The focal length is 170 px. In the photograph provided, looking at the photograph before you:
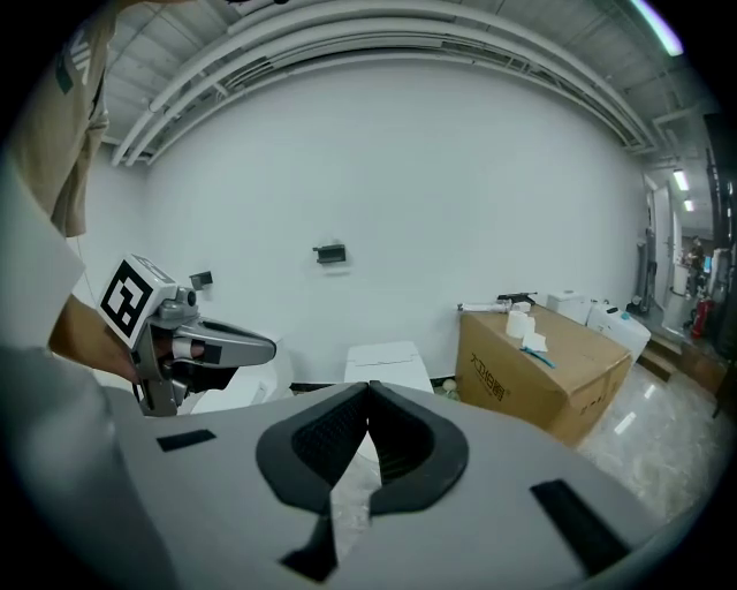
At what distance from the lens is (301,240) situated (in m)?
1.02

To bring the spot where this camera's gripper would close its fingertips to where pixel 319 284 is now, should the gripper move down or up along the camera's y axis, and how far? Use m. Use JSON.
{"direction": "up", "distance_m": 0.145}

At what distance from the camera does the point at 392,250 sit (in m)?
1.01

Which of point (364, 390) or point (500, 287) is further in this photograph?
point (500, 287)

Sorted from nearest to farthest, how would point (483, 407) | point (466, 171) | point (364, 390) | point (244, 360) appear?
point (364, 390), point (244, 360), point (483, 407), point (466, 171)

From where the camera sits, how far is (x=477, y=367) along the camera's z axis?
0.85m

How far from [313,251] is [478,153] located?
1235 mm

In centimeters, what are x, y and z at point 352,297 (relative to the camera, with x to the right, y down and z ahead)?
(-10.2, -0.3, 109.5)

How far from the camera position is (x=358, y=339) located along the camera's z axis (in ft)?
3.83

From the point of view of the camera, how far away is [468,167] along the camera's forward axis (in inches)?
33.20

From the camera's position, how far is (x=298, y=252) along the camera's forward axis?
40.88 inches

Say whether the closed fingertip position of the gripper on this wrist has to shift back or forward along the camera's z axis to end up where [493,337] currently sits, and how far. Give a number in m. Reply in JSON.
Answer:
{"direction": "forward", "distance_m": 0.606}

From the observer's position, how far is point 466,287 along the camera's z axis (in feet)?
3.41

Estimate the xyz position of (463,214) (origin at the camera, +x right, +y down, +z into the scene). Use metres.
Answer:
(0.575, -0.508, 0.925)

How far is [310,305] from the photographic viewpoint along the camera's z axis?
1126 mm

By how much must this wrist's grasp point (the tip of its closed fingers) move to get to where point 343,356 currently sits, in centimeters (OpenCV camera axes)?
(-17.5, 36.6, 110.4)

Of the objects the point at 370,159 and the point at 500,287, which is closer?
the point at 370,159

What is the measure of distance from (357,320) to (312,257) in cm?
49.7

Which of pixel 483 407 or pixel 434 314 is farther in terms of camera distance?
pixel 434 314

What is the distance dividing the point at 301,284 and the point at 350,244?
0.41 meters

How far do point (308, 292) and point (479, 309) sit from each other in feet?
3.56

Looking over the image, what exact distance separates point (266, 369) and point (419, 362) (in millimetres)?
858

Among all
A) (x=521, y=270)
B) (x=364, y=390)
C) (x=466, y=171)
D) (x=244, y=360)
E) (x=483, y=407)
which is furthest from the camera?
(x=521, y=270)

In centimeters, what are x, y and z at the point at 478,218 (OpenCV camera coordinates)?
(67.9, -49.7, 92.2)

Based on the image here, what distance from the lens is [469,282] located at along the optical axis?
40.55 inches

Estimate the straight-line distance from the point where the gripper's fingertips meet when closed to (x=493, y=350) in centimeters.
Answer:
86.5

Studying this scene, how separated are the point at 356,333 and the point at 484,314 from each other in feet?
2.68
